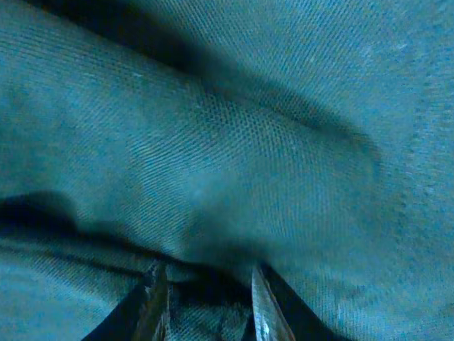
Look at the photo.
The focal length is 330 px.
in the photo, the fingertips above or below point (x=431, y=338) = above
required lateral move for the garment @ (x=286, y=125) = right
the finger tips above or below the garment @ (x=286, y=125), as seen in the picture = below
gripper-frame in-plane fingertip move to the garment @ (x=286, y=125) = right: 17 millimeters; up: 45 millimeters
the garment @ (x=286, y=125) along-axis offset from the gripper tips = 6 millimeters
